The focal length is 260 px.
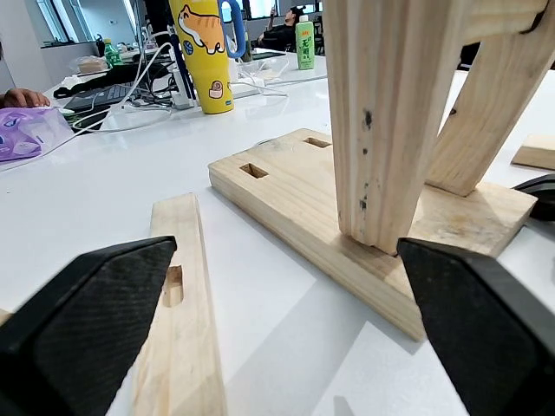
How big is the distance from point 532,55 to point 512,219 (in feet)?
0.294

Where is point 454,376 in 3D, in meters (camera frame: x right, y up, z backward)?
(0.042, -0.037, -0.065)

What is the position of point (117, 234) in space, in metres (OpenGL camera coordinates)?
(-0.145, -0.007, -0.231)

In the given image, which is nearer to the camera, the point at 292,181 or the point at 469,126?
the point at 469,126

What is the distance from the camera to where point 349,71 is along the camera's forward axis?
3.71 inches

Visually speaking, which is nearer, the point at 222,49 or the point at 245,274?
the point at 245,274

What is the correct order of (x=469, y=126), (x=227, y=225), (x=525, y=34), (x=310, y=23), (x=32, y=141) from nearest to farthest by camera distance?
(x=525, y=34)
(x=469, y=126)
(x=227, y=225)
(x=32, y=141)
(x=310, y=23)

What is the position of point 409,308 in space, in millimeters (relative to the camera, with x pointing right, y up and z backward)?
(60, -39, -125)

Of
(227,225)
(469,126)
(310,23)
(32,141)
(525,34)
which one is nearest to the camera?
(525,34)

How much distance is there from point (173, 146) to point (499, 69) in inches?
15.42

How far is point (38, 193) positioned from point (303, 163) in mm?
327

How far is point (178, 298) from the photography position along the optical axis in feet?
0.500

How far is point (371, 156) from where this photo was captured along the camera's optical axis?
0.111 m

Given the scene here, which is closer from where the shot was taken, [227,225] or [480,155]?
[480,155]

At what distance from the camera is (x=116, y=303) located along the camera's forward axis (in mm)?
65

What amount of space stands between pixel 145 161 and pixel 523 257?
1.354 feet

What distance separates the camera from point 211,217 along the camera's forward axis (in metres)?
0.237

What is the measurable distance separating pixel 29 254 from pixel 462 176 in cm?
34.2

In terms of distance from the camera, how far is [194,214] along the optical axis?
216 mm

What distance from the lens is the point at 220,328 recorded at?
146 mm

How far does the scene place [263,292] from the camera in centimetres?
16.4

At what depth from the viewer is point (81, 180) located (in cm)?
33.7

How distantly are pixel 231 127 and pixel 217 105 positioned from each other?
130 mm
